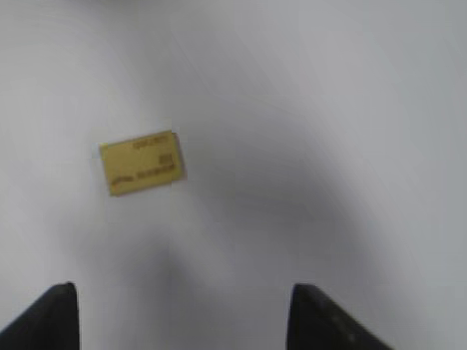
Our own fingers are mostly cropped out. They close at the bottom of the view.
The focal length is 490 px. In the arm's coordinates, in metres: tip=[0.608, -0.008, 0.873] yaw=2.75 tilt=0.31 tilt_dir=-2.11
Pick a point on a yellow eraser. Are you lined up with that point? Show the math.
Yellow eraser: at (146, 162)
Going straight down, the gripper lands at: (168, 252)
Error right in the picture ≈ -0.010 m
Error up in the picture ≈ 0.040 m
Picture right, in the arm's axes = (cos(yaw), sin(yaw)) = (cos(2.75), sin(2.75)) = (-0.924, 0.382)
Picture up, in the arm's axes = (-sin(yaw), cos(yaw)) = (-0.382, -0.924)
Move = error right × picture right + error up × picture up = -0.010 × (-0.924, 0.382) + 0.040 × (-0.382, -0.924) = (-0.006, -0.041) m
Goal = tip + move = (0.608, -0.008) + (-0.006, -0.041) = (0.602, -0.049) m
Length of the move = √((-0.006)² + (-0.041)²) = 0.041 m
Lined up (within 0.02 m)? 0.041 ≥ 0.02, so no
